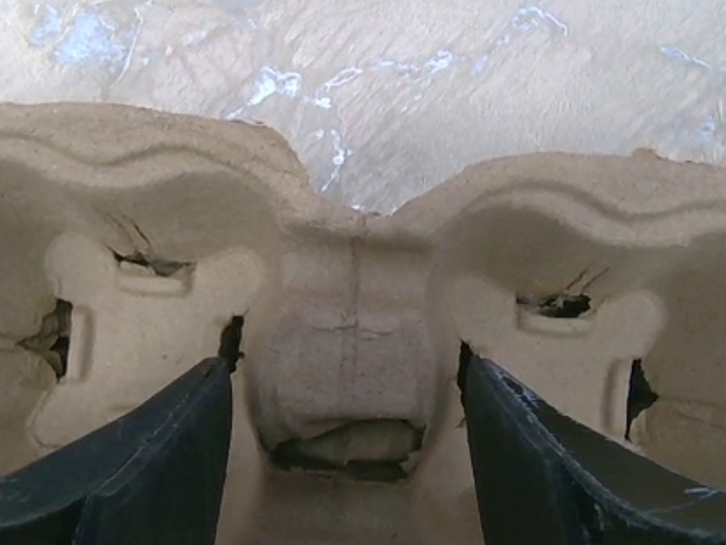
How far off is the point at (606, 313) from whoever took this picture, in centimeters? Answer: 17.1cm.
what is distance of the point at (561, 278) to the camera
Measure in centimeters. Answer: The point at (561, 278) sits about 16.4cm away.
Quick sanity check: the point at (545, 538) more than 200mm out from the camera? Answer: No.
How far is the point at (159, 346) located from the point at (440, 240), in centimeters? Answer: 7.8cm
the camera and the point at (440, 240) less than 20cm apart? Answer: Yes.
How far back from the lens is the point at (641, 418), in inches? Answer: That's 6.7in.
